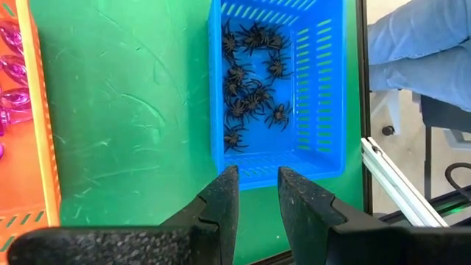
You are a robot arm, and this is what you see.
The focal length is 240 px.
Can you tell me whether the small black spider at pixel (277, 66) or the small translucent purple trinket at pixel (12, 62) is farther from the gripper's fingertips?
Answer: The small translucent purple trinket
Hey, can you tell me whether the blue tray at pixel (305, 147) is to the left of the gripper? True or false?
Answer: False
In the camera image, is the small translucent purple trinket up or down from the blue tray at pixel (305, 147)?
Answer: Up
camera-relative depth of the blue tray at pixel (305, 147) versus the small translucent purple trinket: farther or closer?
Answer: Farther
